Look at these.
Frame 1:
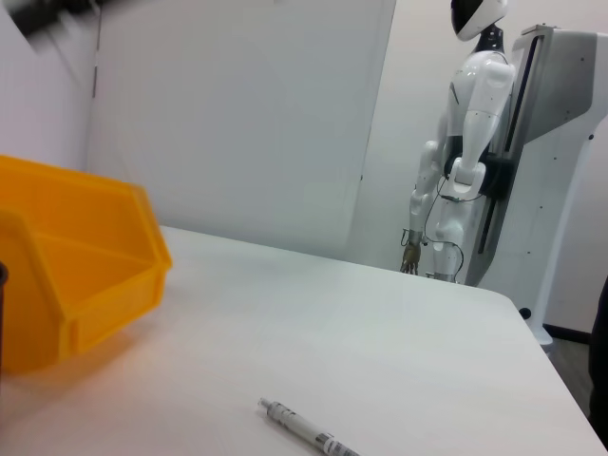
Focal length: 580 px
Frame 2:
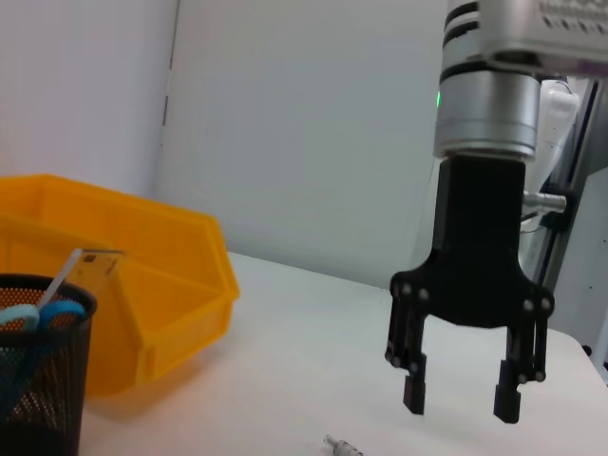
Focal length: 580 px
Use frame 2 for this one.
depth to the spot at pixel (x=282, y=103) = 821 mm
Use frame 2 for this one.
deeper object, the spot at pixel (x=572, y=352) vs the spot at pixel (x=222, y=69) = the spot at pixel (x=222, y=69)
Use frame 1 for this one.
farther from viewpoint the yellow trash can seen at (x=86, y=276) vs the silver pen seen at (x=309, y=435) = the yellow trash can
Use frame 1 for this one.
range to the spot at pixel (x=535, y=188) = 1927 mm
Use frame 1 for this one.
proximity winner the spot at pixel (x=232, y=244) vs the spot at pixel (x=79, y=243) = the spot at pixel (x=79, y=243)
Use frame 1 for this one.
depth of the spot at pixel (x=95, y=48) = 819 mm
